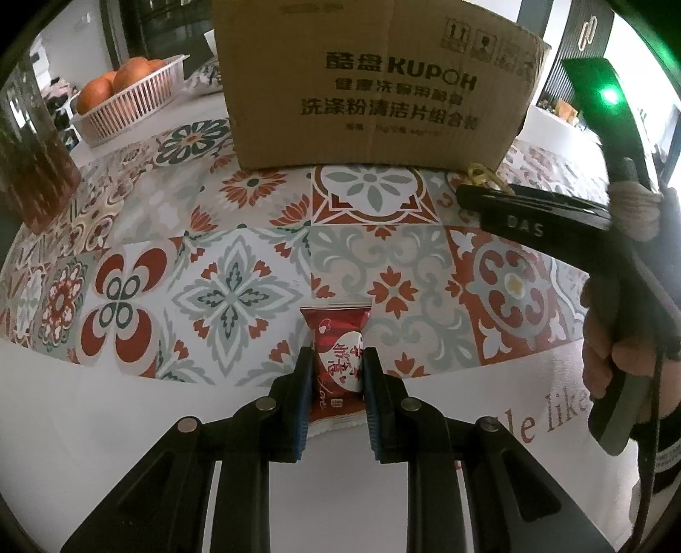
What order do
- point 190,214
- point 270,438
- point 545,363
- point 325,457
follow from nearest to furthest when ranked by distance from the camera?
point 270,438 → point 325,457 → point 545,363 → point 190,214

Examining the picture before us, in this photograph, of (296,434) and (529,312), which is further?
(529,312)

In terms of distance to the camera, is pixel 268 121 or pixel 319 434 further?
pixel 268 121

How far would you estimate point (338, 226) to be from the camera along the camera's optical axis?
0.17 metres

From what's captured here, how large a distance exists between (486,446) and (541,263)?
0.590ft

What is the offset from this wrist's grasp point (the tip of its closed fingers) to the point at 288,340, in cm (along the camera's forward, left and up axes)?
(0.3, 2.5, 0.8)

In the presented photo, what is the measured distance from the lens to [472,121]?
0.494ft

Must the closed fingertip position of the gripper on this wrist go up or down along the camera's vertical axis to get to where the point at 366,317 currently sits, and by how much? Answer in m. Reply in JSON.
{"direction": "up", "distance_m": 0.022}

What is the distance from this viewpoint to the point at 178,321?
134 millimetres

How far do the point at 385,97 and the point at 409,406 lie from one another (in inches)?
6.97

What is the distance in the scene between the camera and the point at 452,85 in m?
0.13

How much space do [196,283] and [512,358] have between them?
7.89 inches

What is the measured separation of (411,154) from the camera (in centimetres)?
18.5

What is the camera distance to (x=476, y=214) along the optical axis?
0.18 meters

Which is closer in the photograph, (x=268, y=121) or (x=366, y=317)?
(x=366, y=317)

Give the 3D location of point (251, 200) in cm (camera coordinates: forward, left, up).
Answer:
(17.7, 6.3, 6.5)

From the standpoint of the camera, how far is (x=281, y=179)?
0.19 metres

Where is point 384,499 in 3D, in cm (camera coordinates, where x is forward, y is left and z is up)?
(9.6, -2.3, -10.3)

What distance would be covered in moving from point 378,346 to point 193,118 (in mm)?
355

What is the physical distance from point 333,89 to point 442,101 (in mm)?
77

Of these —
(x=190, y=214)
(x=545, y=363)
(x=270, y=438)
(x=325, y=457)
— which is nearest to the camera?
(x=270, y=438)

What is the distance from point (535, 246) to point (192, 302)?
0.18m

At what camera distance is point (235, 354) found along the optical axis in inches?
5.03

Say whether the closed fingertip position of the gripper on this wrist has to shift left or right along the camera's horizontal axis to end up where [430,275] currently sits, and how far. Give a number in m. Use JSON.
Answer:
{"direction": "right", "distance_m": 0.058}

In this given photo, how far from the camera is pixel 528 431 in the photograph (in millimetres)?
109

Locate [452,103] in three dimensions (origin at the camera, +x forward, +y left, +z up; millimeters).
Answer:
(139, -82, 133)

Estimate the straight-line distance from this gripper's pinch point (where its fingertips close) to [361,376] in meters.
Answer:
0.03
